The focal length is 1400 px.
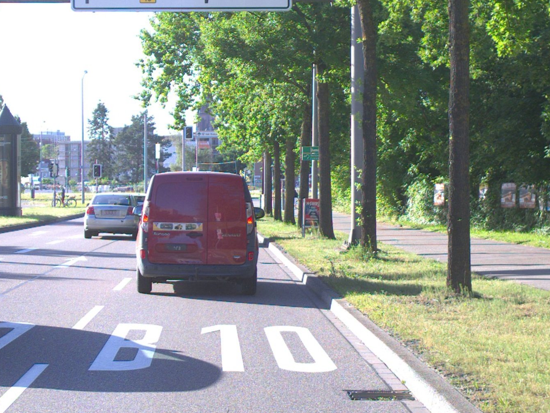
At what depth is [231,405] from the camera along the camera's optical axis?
32.4 feet

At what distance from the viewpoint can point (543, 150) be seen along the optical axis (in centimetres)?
4452

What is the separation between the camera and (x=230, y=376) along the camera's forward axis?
1117 centimetres

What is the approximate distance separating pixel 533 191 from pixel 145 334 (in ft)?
113

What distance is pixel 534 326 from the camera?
14091 millimetres

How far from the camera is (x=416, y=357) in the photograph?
37.6 feet

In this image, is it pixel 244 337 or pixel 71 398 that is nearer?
pixel 71 398

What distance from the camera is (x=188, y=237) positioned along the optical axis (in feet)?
63.4

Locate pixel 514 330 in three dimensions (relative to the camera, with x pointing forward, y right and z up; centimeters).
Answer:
(1375, 234, -120)

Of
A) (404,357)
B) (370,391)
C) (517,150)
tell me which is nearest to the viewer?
(370,391)

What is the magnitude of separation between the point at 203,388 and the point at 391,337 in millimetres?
2901

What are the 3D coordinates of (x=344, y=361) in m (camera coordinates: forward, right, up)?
(12.23, 0.60, -1.34)

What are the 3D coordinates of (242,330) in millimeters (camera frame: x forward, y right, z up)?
(14798, -347, -1302)

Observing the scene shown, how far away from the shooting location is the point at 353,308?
53.7ft

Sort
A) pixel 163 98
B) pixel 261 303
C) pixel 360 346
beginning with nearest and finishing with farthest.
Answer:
1. pixel 360 346
2. pixel 261 303
3. pixel 163 98

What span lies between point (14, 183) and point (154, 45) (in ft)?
46.2

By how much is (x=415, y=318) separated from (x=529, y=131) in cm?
2860

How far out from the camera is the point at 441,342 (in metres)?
12.4

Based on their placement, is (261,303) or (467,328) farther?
(261,303)

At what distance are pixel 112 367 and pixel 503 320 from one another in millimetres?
4702

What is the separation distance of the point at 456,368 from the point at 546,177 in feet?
107

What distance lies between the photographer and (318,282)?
22698 mm
